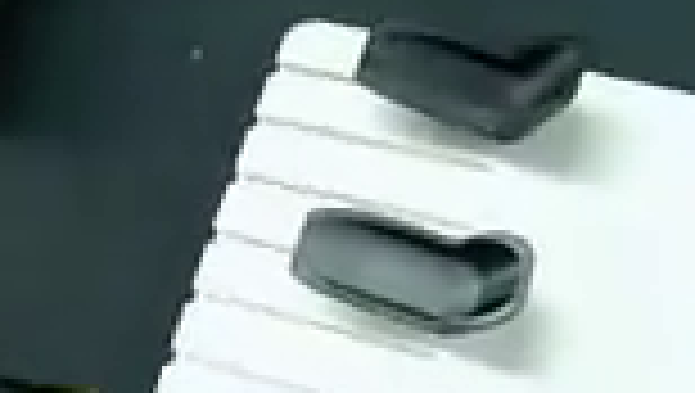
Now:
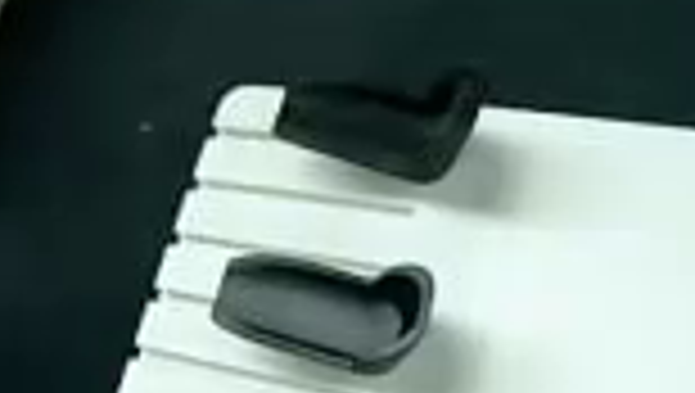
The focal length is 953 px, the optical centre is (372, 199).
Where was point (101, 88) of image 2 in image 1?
[148, 8]
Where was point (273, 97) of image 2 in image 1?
[351, 38]
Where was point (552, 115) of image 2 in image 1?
[633, 84]
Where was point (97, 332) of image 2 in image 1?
[148, 270]
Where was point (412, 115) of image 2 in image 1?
[501, 73]
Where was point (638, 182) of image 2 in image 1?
out of view
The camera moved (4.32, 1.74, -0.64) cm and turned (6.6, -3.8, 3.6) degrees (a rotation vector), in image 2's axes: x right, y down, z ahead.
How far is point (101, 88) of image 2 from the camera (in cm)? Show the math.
Match in image 1: (148, 8)
Lens distortion: too large to triangulate
Depth by eye ~ 36.6 cm
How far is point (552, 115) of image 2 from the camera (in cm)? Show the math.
Match in image 1: (633, 84)
Lens distortion: too large to triangulate
Depth by eye ~ 28.9 cm
